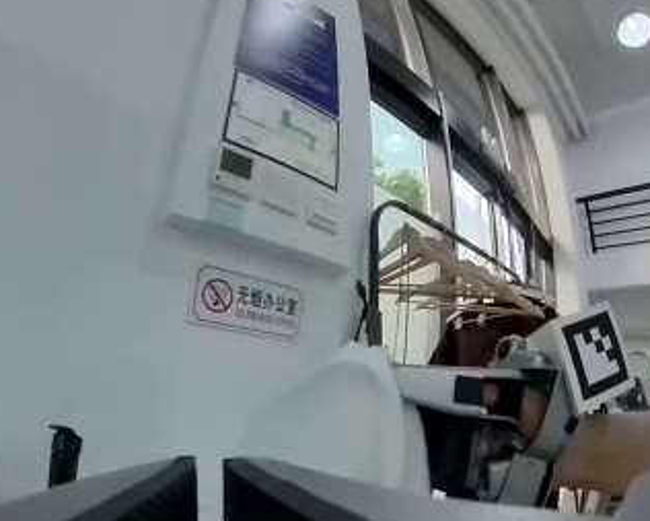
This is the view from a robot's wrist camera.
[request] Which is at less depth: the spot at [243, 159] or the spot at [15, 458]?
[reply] spot at [15, 458]
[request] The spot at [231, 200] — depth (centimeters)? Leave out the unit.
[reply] 57.3
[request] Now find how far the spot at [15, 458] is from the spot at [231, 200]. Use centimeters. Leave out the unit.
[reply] 60.4
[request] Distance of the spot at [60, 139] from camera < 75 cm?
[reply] yes
